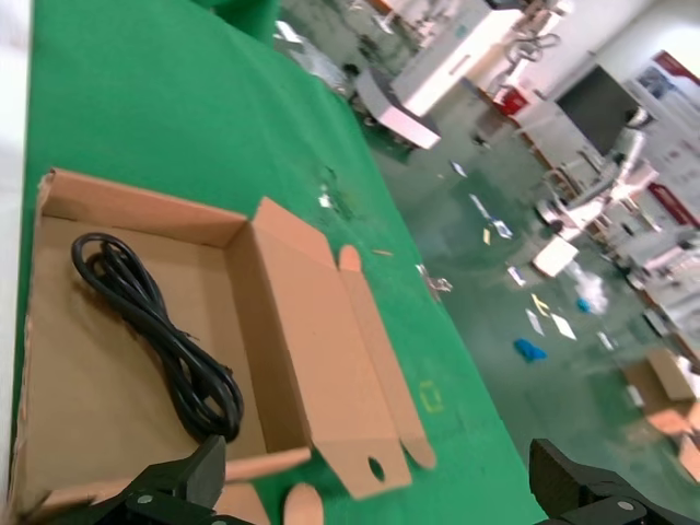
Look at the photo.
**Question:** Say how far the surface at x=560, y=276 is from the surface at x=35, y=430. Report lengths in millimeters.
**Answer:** The direct distance between the surface at x=560, y=276 and the surface at x=35, y=430 works out to 4627 mm.

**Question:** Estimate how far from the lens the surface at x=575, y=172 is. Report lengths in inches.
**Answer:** Looking through the camera, the surface at x=575, y=172 is about 237 in away.

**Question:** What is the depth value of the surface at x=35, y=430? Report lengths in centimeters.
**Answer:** The range from the camera to the surface at x=35, y=430 is 27 cm.

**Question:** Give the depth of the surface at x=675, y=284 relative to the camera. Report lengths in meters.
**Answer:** The distance between the lens and the surface at x=675, y=284 is 5.41 m.

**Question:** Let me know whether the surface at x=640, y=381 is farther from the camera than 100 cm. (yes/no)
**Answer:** yes

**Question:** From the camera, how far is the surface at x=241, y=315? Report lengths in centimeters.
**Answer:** The z-distance from the camera to the surface at x=241, y=315 is 43 cm.

